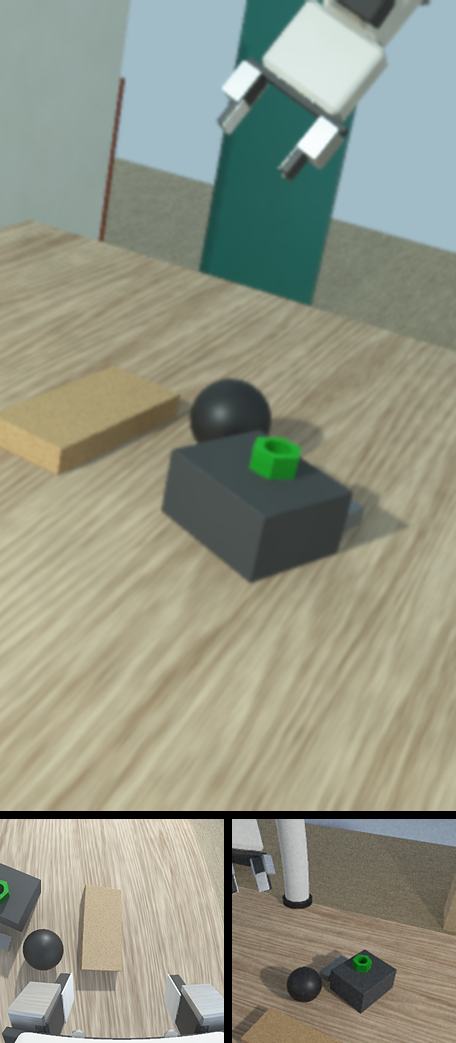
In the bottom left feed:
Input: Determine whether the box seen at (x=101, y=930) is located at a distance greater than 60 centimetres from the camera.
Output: No
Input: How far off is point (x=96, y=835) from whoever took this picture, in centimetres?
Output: 43.4
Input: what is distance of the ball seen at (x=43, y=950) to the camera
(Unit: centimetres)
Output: 27.2
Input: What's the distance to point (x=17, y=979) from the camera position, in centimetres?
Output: 30.8
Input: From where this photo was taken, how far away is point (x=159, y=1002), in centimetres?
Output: 38.3
